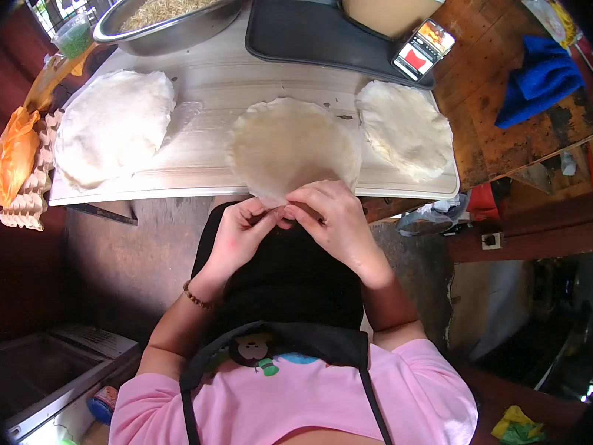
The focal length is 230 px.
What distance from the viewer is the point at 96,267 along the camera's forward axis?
857 millimetres

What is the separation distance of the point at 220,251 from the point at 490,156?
48.1 centimetres

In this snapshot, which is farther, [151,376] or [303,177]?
[303,177]

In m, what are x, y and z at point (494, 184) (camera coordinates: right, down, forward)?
(0.739, -0.140, 0.597)

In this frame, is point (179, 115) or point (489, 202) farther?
point (489, 202)

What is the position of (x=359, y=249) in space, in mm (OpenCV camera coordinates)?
(76, 32, 266)

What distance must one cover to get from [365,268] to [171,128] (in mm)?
362

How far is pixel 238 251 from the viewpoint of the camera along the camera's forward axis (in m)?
0.272

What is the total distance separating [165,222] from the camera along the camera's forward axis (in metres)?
0.986

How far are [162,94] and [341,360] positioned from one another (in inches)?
16.87

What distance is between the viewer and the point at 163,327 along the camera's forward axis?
279mm

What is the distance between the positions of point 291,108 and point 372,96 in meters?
0.155

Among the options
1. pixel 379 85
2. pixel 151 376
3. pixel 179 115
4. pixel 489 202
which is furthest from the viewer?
pixel 489 202

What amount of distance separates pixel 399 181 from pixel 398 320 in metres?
0.235

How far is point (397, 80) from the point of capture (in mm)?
399

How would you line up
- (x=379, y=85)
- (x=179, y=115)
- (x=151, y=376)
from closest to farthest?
(x=151, y=376)
(x=179, y=115)
(x=379, y=85)

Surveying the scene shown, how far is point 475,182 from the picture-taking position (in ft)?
1.128

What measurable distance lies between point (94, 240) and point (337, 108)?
134.0 cm

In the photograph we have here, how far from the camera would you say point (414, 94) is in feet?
1.251

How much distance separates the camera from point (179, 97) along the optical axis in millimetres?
336

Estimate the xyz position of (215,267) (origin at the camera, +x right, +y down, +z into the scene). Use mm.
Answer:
(-102, 57, 271)

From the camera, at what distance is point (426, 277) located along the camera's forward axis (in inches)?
45.48

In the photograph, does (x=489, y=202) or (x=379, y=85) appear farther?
(x=489, y=202)
